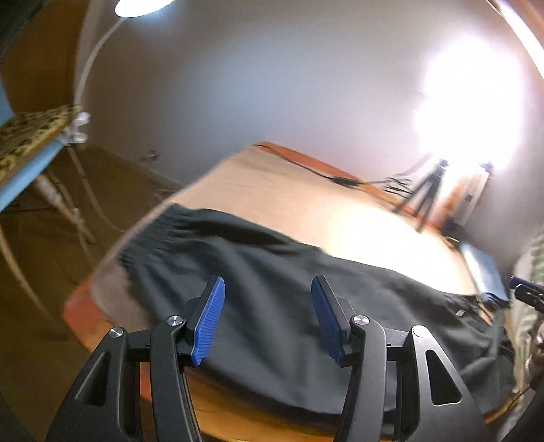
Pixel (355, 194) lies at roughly 44.9 centimetres from the camera.
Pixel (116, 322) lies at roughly 13.9 centimetres from the camera.
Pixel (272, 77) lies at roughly 46.6 centimetres from the camera.
